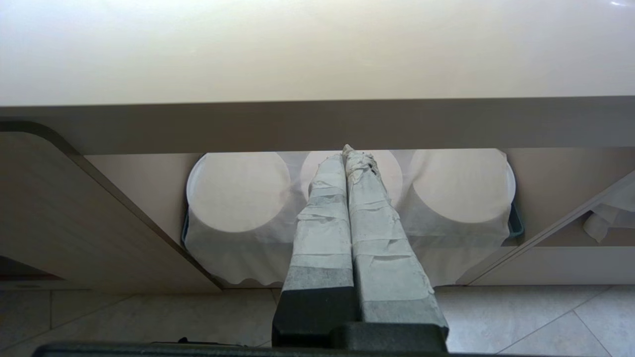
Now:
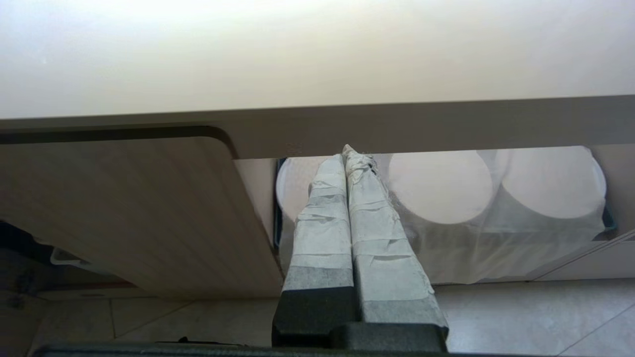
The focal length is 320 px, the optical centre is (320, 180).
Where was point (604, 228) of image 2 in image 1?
[509, 233]
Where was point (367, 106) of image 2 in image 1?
[160, 104]
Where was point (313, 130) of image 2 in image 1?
[127, 127]
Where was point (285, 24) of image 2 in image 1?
[119, 23]
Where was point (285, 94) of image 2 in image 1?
[85, 92]
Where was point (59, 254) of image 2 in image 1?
out of view
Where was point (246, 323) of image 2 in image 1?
[180, 318]
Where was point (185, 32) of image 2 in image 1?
[18, 29]
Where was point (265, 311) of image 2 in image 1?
[200, 307]
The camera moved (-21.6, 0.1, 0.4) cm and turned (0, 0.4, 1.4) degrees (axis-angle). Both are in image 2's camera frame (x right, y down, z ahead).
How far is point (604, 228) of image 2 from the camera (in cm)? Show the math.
Match in image 1: (509, 233)
Lens distortion: small
With the camera's turn undone = (509, 233) rotated by (0, -0.4, -1.4) degrees = (507, 228)
Disparity in x = 507 - 604 = -97 px
Pixels from centre = 507 - 320 = 187 px
Depth = (focal length × move right - pixels from centre × move ahead) / disparity = (320 × (-21.6) - 187 × 0.4) / (-97) = (-6912 - 74.8) / (-97) = -6986.8 / (-97) = 72.0 cm
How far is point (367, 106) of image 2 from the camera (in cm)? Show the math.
Match in image 1: (160, 104)
Lens distortion: small
With the camera's turn undone = (160, 104) rotated by (0, -0.4, -1.4) degrees = (155, 108)
Disparity in x = 155 - 367 = -212 px
Pixels from centre = 155 - 320 = -165 px
Depth = (focal length × move right - pixels from centre × move ahead) / disparity = (320 × (-21.6) - (-165) × 0.4) / (-212) = (-6912 - (-66)) / (-212) = -6846 / (-212) = 32.3 cm
